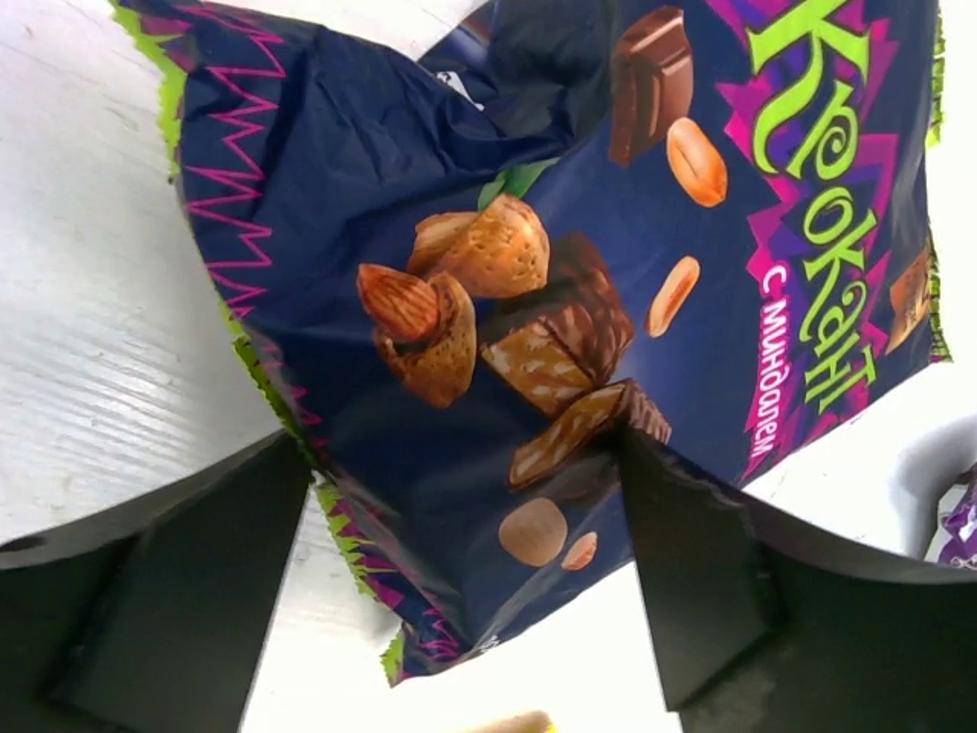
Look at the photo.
### Exercise: find the lateral displacement from the fingertips to the crinkly blue cookie bag near (568, 228).
2.0 centimetres to the right.

### What is the distance between the camera and the crinkly blue cookie bag near (568, 228)?
10.6 centimetres.

